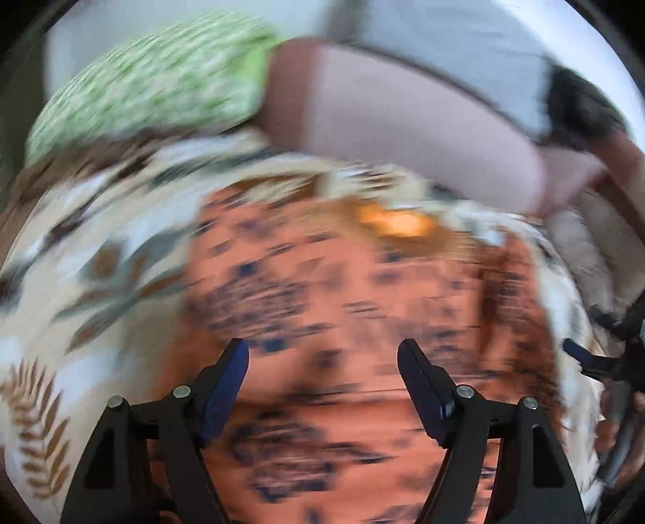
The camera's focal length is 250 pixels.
<question>how much further is point (x=359, y=186) than point (x=235, y=298) from the cam
Give it in cm.</question>
<answer>approx. 15.4 cm</answer>
<question>Work out which of point (x=223, y=115) and point (x=192, y=261) is closer to the camera.</question>
<answer>point (x=192, y=261)</answer>
<question>Camera-wise, point (x=221, y=172) or point (x=288, y=237), which is closer?</question>
<answer>point (x=288, y=237)</answer>
<question>How far does the camera sit from point (x=191, y=105) in cm?</question>
<answer>approx. 24.7 cm</answer>
<question>Find the real distance, not the image one, between point (x=191, y=105) and point (x=235, y=298). Give it in cm.</question>
<answer>approx. 28.4 cm</answer>
